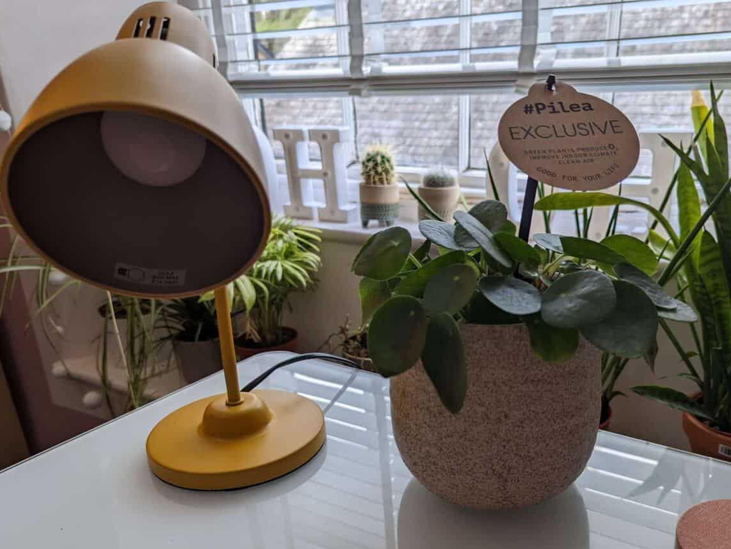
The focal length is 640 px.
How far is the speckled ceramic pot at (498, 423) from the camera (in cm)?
53.8
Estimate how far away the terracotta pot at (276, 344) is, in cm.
138.3
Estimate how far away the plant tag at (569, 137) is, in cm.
51.3
